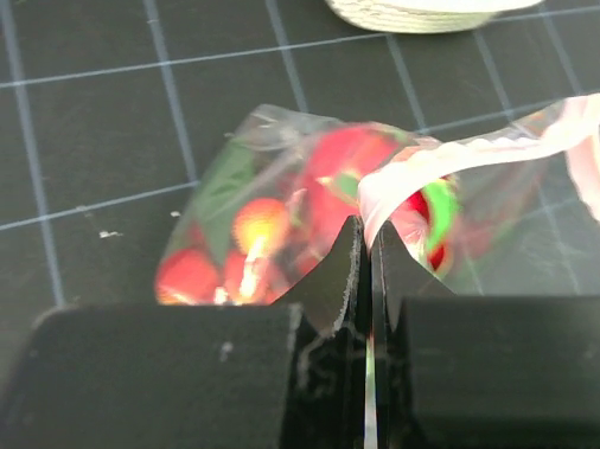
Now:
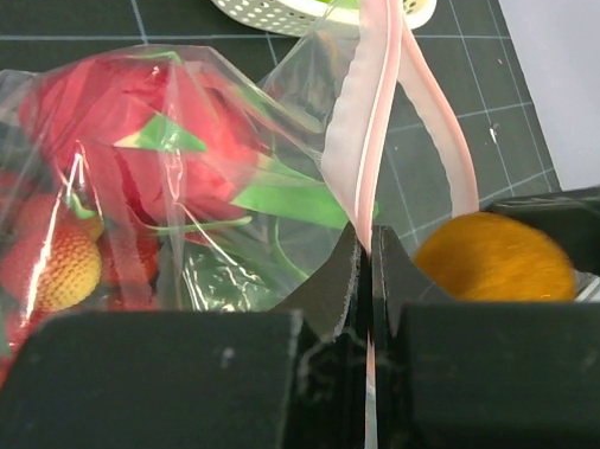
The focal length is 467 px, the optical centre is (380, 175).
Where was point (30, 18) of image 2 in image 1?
[204, 44]
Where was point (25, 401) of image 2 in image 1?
on the gripper
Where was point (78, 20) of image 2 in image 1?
[236, 41]
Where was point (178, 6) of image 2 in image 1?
[310, 19]
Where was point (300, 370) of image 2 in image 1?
on the gripper
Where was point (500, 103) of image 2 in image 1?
out of view
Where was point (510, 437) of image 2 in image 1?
on the gripper
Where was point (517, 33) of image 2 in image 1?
out of view
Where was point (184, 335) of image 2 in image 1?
on the gripper
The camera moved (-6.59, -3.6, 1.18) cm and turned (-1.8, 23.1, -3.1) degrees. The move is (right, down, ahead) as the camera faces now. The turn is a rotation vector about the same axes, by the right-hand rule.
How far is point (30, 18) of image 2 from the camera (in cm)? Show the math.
Match in image 1: (204, 44)
Lens distortion: too large to triangulate
Depth by eye ≈ 29.8 cm
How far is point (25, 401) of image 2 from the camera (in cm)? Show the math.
Match in image 1: it moves with the camera, so can't triangulate
Depth by eye ≈ 3.0 cm
